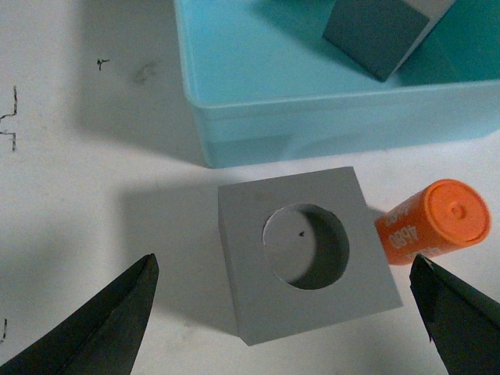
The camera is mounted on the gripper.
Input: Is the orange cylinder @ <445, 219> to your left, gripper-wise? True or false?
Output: False
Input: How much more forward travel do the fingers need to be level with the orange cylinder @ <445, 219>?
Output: 3.2 in
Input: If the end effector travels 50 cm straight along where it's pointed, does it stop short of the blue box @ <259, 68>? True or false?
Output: False
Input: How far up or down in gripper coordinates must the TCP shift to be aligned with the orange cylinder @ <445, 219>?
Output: Down: 1.7 in
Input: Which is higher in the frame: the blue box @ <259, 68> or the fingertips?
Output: The blue box @ <259, 68>
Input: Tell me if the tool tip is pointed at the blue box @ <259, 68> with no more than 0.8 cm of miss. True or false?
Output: False
